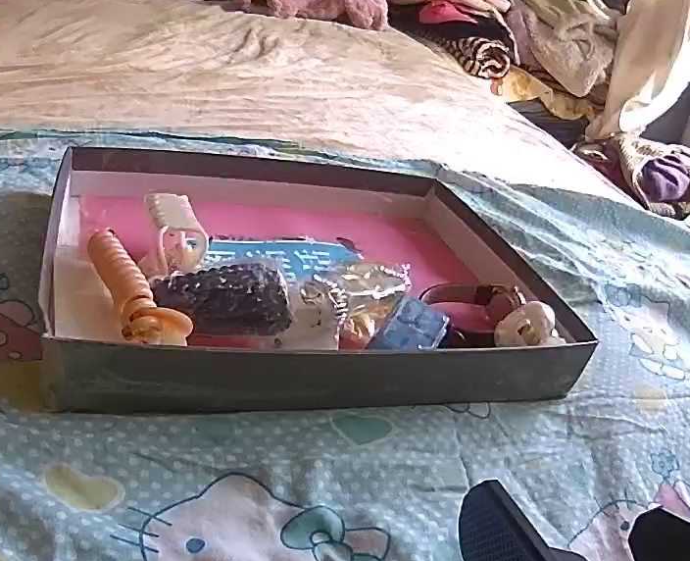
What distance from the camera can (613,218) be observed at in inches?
26.41

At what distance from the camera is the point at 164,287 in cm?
27.3

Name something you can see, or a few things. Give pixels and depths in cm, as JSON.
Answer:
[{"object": "bed", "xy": [114, 92], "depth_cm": 62.5}]

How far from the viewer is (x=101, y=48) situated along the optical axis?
2.684ft

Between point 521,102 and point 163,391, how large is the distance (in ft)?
5.846

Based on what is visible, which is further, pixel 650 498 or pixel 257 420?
pixel 650 498

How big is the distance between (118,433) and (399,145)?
54.8cm

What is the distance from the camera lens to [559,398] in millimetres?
352

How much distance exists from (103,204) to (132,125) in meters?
0.183

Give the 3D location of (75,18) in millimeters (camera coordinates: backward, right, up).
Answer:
(-1003, -490, 520)

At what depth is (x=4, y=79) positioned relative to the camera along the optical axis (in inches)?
23.28

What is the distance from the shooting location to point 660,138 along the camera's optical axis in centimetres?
185.4

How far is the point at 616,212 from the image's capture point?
2.201ft

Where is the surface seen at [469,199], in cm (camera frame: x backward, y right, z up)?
(-59.3, 12.6, 8.0)

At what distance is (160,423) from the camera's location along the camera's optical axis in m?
0.243

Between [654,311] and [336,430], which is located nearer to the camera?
[336,430]

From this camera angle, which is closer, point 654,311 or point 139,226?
point 139,226

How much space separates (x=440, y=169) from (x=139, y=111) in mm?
321
